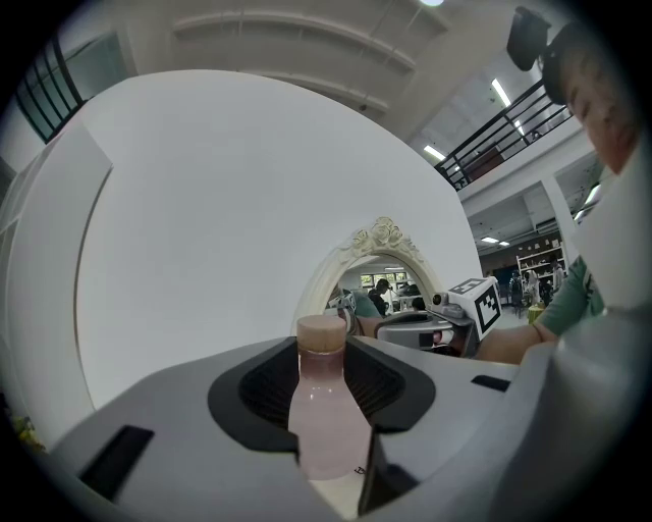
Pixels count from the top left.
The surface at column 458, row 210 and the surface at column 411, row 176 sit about 0.48 m from each other.
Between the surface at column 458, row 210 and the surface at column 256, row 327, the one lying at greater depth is the surface at column 458, row 210.
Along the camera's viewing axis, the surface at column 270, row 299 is 0.31 m out.
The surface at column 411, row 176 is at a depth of 0.64 m.
